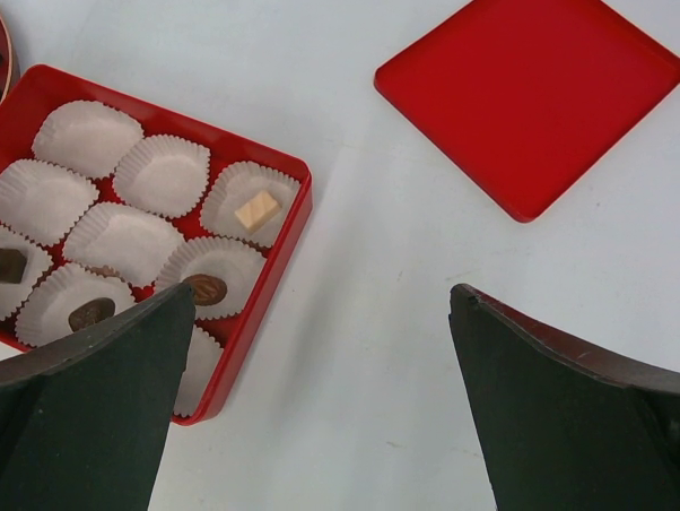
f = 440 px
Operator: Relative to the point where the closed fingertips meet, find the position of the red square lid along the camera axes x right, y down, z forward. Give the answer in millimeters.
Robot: (199, -170, 274)
